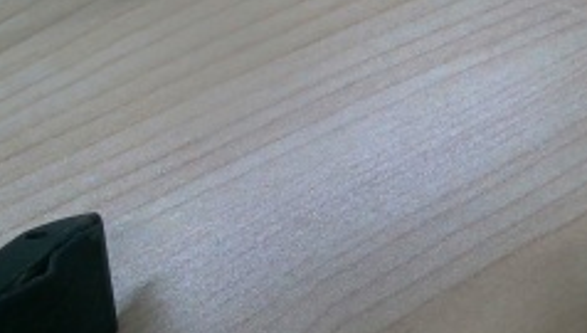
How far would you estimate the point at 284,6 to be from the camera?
0.444 ft

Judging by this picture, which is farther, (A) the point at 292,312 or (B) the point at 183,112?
(B) the point at 183,112

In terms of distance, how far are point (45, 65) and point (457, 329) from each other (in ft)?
0.35

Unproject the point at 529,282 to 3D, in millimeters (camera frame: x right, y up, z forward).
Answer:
(44, -22, 97)

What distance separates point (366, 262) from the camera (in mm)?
101

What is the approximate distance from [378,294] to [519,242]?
30mm

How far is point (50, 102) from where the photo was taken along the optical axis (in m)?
0.12

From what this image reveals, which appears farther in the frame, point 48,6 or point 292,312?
point 48,6

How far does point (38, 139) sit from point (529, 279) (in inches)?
4.13

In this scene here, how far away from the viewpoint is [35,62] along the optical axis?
12.9 cm

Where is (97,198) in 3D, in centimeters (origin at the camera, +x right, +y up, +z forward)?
(-4.0, -0.7, 11.0)

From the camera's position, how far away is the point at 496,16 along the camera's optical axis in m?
0.13

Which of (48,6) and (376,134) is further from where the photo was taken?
(48,6)

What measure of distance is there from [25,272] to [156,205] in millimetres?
40

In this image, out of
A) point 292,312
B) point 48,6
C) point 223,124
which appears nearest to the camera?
point 292,312

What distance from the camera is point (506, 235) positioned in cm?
10.2

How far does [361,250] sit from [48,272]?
0.06 m

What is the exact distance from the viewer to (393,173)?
0.11m

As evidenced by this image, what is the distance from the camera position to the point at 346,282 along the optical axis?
3.90 inches

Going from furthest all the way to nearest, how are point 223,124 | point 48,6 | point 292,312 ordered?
point 48,6 → point 223,124 → point 292,312

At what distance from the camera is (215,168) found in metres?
0.11

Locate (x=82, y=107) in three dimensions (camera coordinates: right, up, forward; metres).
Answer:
(-0.047, 0.013, 0.122)

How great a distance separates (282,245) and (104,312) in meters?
0.03
